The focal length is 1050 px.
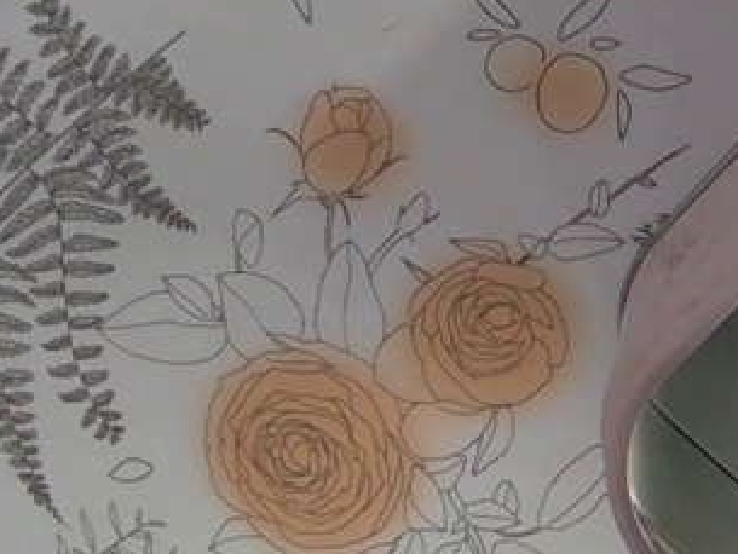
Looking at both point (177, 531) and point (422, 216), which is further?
point (177, 531)

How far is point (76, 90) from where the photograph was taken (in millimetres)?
187

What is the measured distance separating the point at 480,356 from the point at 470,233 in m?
0.02

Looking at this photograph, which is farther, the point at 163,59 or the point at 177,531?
the point at 177,531

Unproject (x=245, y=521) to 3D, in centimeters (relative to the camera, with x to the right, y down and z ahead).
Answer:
(-2.3, 4.5, 20.0)

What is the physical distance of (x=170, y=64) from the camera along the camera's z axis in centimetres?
18.1

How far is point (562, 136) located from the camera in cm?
16.6

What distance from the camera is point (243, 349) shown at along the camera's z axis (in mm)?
191

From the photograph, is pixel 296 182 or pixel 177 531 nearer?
pixel 296 182

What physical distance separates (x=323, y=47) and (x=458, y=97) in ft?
0.08

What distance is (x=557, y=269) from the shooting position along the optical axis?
0.17m

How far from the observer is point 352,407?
18.9 centimetres

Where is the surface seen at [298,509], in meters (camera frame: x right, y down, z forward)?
(-0.013, 0.042, 0.197)

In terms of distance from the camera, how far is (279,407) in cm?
19.2

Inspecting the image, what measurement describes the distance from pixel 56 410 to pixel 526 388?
0.297 feet

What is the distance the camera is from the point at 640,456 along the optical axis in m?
0.18

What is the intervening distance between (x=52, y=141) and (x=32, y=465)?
65 millimetres

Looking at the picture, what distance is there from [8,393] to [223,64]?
80 mm

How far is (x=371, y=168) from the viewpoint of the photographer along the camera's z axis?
17.6 cm

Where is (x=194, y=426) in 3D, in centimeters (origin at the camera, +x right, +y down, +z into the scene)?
(-3.2, 2.7, 19.8)

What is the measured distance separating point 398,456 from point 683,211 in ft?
0.21
